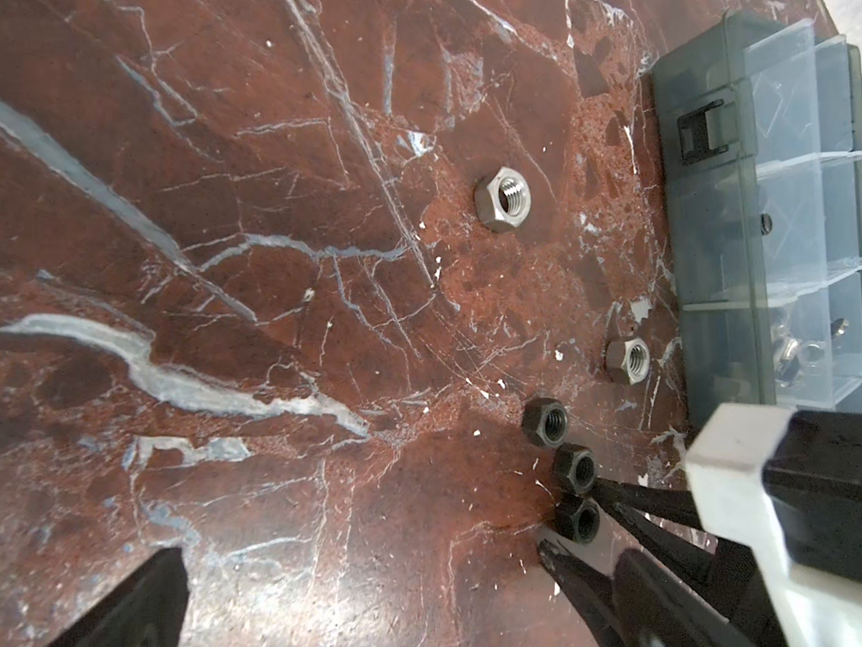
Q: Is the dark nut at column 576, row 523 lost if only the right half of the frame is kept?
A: No.
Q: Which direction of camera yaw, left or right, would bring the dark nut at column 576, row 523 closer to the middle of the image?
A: Right.
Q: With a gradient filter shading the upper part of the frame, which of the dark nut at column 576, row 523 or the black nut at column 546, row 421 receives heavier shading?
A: The black nut.
